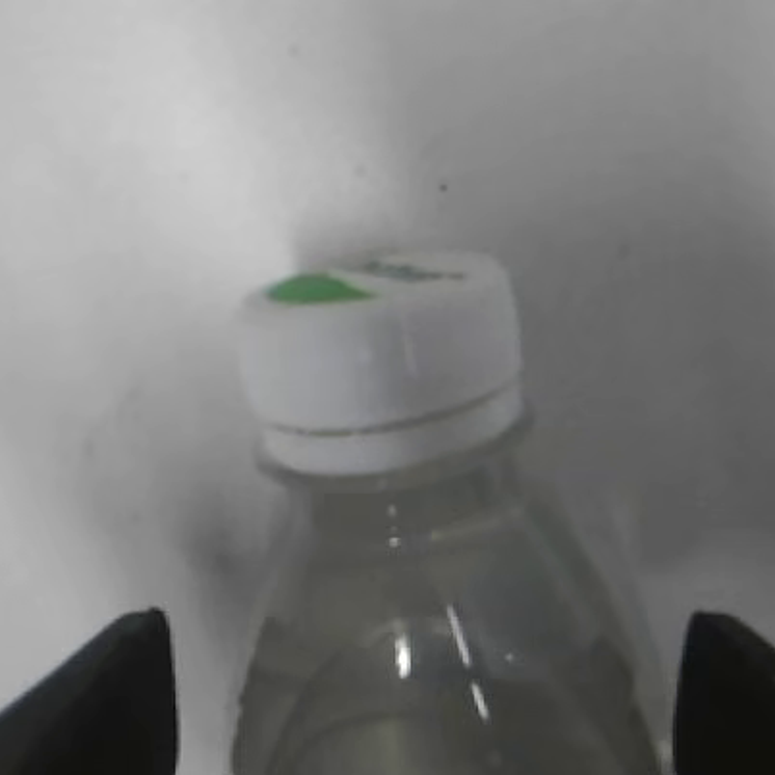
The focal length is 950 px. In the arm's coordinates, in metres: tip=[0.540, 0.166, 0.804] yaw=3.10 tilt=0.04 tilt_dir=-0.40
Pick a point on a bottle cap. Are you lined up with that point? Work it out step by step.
Bottle cap: at (382, 365)
Going straight down, the gripper lands at: (418, 678)
Error right in the image ≈ -0.006 m
Error up in the image ≈ 0.038 m
Image right, in the arm's axes = (cos(yaw), sin(yaw)) = (cos(3.10), sin(3.10)) = (-0.999, 0.042)
Image up, in the arm's axes = (-sin(yaw), cos(yaw)) = (-0.042, -0.999)
Move = error right · image right + error up · image up = -0.006 · (-0.999, 0.042) + 0.038 · (-0.042, -0.999) = (0.004, -0.038) m
Target = tip + move = (0.540, 0.166) + (0.004, -0.038) = (0.544, 0.128) m
Length of the move = √(0.004² + (-0.038)²) = 0.038 m
Lined up (within 0.02 m)? 0.038 ≥ 0.02, so no
